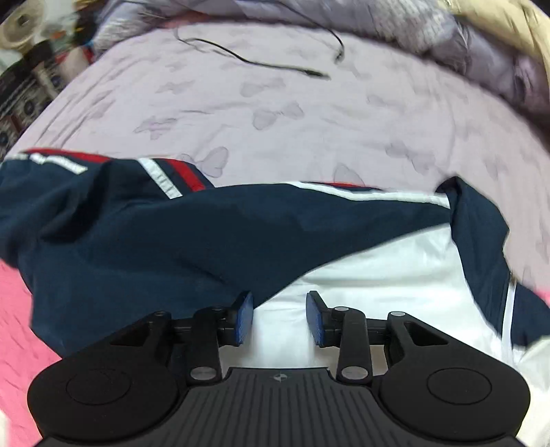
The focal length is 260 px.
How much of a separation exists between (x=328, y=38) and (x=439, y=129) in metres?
0.262

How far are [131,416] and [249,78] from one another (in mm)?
331

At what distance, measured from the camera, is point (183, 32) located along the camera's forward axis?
373 mm

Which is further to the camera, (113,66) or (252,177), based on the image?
(113,66)

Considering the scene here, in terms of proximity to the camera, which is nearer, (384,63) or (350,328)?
(350,328)

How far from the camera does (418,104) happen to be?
0.850 feet

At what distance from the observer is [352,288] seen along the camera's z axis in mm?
138

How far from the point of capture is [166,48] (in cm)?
33.7

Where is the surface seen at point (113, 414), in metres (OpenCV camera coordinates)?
(-0.036, 0.038, 0.036)

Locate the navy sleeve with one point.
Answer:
(165, 237)

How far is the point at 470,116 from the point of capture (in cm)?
26.3

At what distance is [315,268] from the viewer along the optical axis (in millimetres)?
137

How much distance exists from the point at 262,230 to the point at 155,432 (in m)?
0.109

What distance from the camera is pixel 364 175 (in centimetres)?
20.8

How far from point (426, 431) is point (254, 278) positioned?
11.0 centimetres

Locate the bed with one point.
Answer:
(275, 113)

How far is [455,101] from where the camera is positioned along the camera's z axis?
0.277 m

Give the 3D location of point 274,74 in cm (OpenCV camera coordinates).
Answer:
(-0.8, -20.8, 27.6)

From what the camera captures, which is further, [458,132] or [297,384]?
[458,132]
